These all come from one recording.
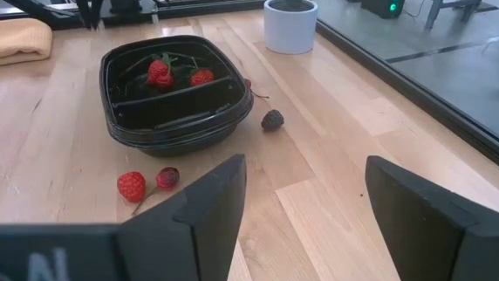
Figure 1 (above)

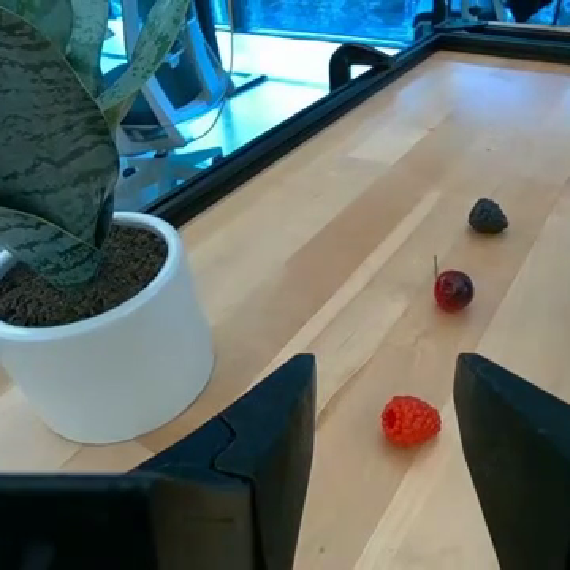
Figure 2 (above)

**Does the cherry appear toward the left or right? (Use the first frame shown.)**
left

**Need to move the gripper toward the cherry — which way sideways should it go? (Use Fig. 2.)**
right

